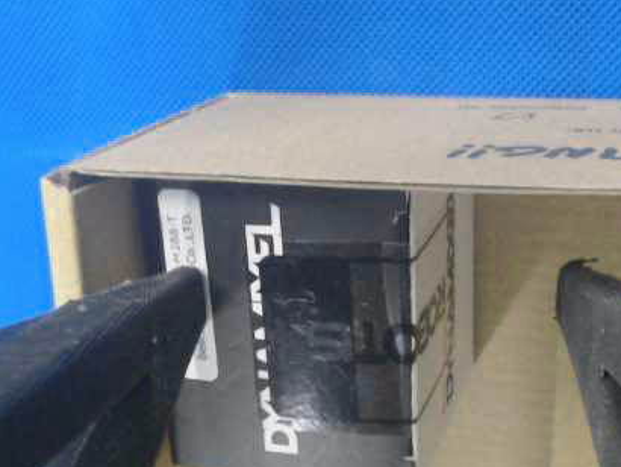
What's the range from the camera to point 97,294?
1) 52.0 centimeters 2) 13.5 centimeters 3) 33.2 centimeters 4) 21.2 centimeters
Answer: 2
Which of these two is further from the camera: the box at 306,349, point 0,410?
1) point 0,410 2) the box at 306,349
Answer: 2
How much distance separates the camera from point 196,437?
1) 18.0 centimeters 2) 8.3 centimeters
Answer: 1
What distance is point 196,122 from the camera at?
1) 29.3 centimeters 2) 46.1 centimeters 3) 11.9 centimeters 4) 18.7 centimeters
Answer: 4
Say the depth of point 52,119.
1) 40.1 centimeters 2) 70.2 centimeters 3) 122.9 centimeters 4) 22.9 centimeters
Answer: 4
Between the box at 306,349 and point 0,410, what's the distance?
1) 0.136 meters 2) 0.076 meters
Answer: 2
